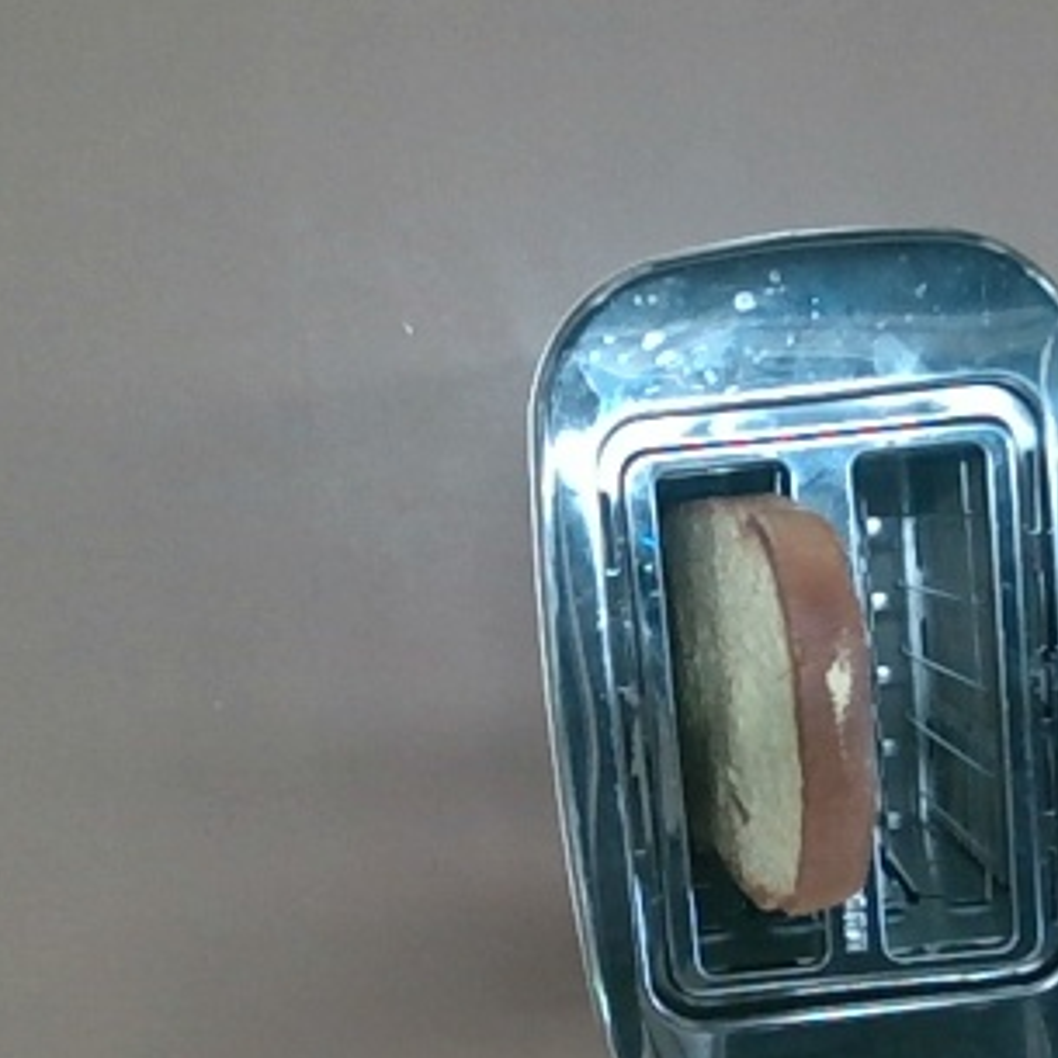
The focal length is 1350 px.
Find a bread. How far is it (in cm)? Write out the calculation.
Pixel: (771, 695)
Edge pixels: (756, 493), (795, 914)
Size in pixels = √((795 - 756)² + (914 - 493)²) = 423 px
True size ≈ 10.6 cm
Distance = focal length · true size / size in pixels = 1350 · 10.6 / 423 = 33.8 cm
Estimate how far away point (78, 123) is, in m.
0.514
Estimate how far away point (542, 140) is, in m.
0.515
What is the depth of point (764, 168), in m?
0.516
